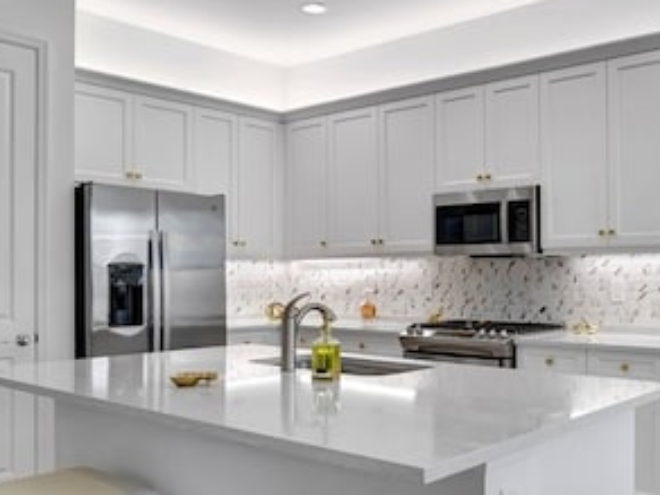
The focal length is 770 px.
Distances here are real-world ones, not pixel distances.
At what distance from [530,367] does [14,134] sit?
2892 mm

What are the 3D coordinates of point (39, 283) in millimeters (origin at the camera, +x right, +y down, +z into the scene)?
(-1482, 194, 4181)

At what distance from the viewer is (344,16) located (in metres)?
5.15

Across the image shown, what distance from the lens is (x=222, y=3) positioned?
4.95m

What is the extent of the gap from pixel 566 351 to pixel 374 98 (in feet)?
7.29

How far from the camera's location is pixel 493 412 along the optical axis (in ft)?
6.01

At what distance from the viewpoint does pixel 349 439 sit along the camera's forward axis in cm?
159

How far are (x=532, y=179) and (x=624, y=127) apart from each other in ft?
2.00

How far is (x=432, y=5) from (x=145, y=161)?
206 centimetres

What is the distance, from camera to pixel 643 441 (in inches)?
138

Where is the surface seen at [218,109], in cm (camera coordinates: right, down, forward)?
(-75, -94, 546)

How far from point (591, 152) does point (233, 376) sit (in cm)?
242

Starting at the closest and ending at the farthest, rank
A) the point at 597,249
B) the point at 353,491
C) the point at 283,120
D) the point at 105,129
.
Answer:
the point at 353,491, the point at 597,249, the point at 105,129, the point at 283,120

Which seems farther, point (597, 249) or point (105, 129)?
point (105, 129)

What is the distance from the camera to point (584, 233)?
13.2 feet

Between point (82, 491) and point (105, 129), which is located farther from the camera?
point (105, 129)

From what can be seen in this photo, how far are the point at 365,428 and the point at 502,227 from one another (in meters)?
2.84

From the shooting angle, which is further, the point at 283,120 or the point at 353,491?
the point at 283,120

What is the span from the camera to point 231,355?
10.3ft

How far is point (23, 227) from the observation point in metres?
4.14

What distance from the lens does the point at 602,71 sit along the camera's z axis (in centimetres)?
396

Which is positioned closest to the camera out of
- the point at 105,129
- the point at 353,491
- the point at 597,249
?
the point at 353,491

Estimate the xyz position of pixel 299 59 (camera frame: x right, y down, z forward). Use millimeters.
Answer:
(-217, -1465, 6182)
